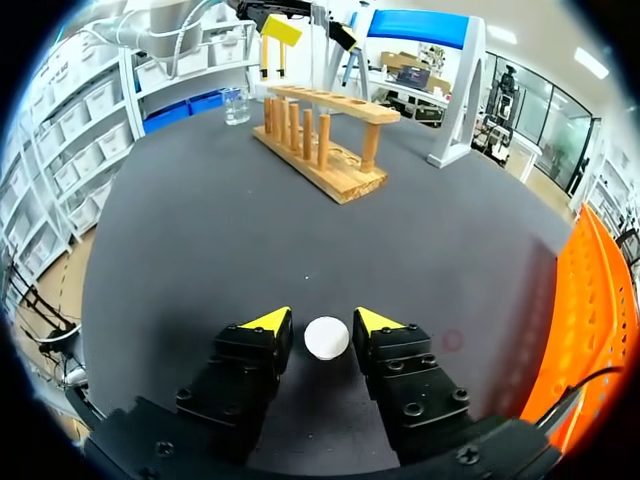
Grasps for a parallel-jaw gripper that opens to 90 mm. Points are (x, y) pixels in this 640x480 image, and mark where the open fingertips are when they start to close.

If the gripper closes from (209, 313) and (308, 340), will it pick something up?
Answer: No

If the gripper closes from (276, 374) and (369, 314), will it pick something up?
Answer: Yes

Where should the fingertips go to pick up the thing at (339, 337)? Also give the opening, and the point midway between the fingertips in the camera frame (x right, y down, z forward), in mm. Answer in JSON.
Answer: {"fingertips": [[287, 340], [363, 348]], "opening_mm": 43, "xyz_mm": [1, 63, 106]}

